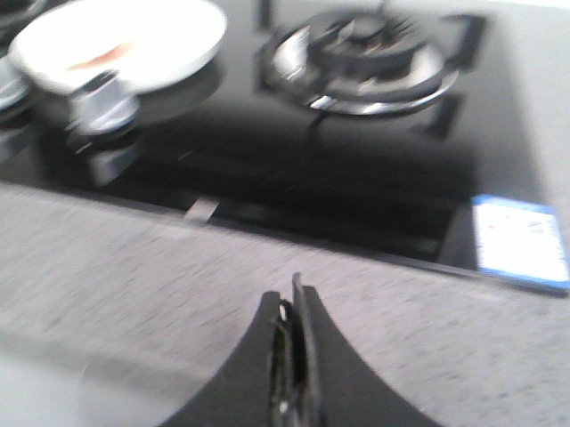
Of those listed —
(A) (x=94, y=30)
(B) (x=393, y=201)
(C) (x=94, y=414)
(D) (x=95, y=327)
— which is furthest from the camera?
(A) (x=94, y=30)

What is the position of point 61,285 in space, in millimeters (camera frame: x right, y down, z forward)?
(-120, 45, 240)

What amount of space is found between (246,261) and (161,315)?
0.054 meters

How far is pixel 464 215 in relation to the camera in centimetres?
27.9

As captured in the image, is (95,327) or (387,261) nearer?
(95,327)

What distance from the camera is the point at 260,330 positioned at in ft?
0.289

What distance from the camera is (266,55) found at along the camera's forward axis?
0.425 meters

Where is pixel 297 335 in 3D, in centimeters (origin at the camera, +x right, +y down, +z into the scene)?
(0.3, 2.8, 9.2)

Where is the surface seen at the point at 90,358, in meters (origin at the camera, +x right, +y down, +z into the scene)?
(-0.091, 0.074, 0.210)

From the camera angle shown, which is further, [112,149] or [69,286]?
[112,149]

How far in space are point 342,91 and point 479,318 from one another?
0.715ft

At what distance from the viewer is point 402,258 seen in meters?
0.253

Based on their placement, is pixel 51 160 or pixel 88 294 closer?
pixel 88 294

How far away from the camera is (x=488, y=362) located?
0.211 meters

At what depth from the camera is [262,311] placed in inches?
3.82

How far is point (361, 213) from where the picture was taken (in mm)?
280

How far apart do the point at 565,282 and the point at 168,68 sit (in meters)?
0.327

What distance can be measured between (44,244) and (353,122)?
23.8cm

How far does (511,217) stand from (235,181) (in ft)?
0.589

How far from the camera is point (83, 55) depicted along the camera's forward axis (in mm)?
430

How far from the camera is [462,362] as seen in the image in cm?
21.0

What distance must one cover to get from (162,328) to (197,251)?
5.2 centimetres

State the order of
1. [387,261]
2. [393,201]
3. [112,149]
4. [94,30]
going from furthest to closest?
[94,30] → [112,149] → [393,201] → [387,261]
